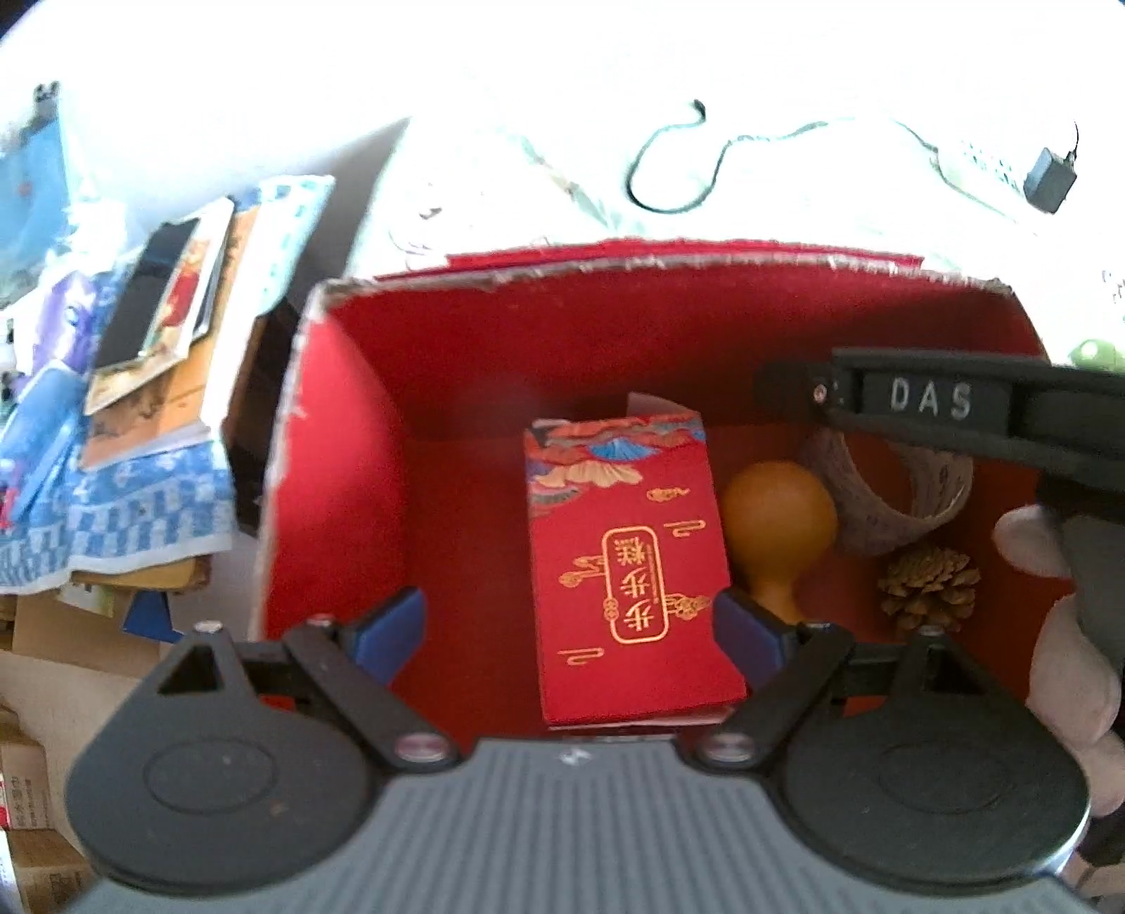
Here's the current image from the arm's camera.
From this photo, how wide is the red packet?
[a] 1.5 cm
[b] 5.0 cm
[c] 9.3 cm
[d] 2.7 cm
-> [c]
How far from the pinecone @ (927, 585) is the red packet @ (626, 538)?
[a] 11.1 cm
[b] 16.8 cm
-> [b]
What depth would a depth sensor at the camera report for the pinecone?
[a] 12.0 cm
[b] 23.1 cm
-> [b]
